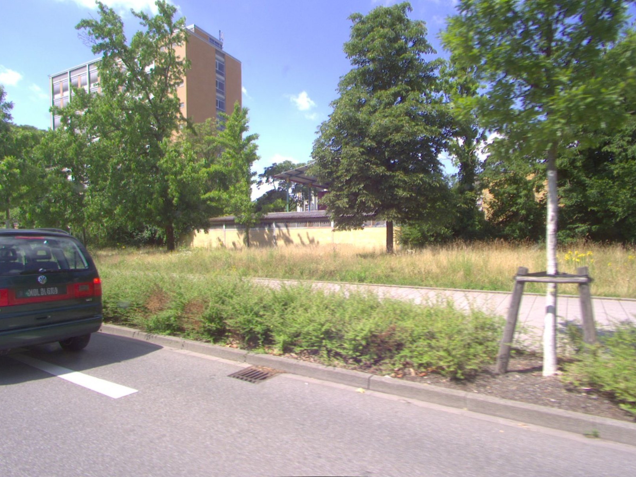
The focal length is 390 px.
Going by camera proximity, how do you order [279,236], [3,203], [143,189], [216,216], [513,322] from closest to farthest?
[513,322], [3,203], [143,189], [279,236], [216,216]

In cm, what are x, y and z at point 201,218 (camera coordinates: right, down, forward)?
(-763, -125, 2566)

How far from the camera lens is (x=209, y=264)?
53.7ft

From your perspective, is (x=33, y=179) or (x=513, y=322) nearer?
(x=513, y=322)

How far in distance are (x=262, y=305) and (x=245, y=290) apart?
587 mm

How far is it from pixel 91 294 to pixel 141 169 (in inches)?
804

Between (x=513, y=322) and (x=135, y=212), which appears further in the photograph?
(x=135, y=212)

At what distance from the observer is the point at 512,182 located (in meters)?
20.9

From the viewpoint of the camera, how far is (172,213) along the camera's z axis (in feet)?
80.0

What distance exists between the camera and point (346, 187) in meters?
17.1

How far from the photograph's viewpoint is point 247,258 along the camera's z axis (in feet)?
53.4

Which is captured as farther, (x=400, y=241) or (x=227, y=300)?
(x=400, y=241)

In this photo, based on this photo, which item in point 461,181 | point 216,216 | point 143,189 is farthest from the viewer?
point 216,216

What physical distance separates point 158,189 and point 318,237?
480 inches

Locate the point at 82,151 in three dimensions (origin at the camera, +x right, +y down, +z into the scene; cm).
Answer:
(-1293, -458, 2164)

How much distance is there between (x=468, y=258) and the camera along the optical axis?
38.4 ft

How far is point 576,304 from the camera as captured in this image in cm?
798

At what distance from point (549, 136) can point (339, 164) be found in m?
14.1

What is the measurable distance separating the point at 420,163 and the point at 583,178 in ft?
26.8

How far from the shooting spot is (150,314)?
6.50 m

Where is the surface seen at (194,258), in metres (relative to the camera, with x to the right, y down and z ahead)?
(-5.48, 0.84, 17.31)

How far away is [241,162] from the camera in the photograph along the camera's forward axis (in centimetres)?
2008

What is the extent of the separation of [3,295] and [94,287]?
992 millimetres
